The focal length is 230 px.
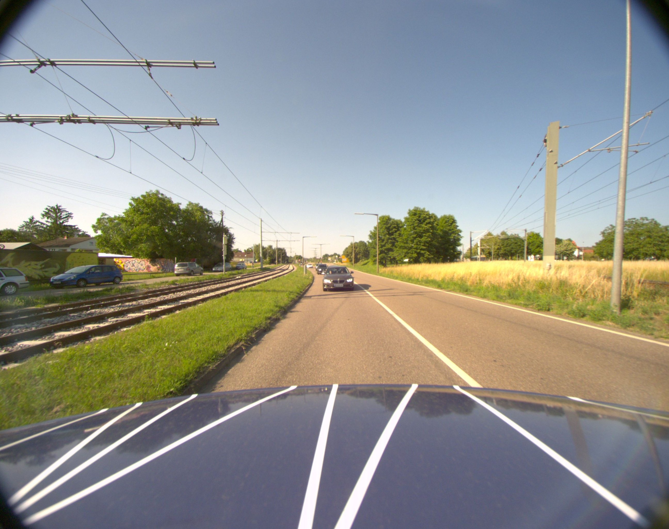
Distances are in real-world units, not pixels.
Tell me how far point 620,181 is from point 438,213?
48647 millimetres

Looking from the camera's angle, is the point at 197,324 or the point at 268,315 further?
the point at 268,315

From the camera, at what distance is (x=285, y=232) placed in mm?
47159

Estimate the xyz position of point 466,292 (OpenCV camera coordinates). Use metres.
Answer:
(6.12, 1.17, 10.99)

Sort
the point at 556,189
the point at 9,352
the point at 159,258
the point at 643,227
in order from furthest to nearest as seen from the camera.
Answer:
1. the point at 643,227
2. the point at 159,258
3. the point at 556,189
4. the point at 9,352

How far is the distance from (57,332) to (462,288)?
13.9 m

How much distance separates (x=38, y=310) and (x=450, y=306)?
14.8 m

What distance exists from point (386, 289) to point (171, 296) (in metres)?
11.8

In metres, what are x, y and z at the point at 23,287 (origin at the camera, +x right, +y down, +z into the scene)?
(-16.73, 1.11, 12.60)

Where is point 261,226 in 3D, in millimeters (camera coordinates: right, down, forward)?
(-14602, -7920, 46218)

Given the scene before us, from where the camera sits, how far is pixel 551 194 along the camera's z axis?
10.2 meters

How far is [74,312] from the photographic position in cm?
874

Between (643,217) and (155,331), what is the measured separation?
310 ft

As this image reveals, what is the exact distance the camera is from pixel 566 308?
265 inches

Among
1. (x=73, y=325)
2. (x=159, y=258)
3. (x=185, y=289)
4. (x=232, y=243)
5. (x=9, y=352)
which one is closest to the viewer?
(x=9, y=352)

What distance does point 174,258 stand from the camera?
3720 cm

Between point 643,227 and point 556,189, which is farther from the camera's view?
point 643,227

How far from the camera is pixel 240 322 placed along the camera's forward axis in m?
5.66

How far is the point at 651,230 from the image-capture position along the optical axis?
5225cm

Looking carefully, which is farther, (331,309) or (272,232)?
(272,232)

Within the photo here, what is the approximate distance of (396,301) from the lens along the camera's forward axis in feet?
31.5

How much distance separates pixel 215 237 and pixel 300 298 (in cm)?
3961

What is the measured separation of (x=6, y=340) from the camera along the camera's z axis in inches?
212
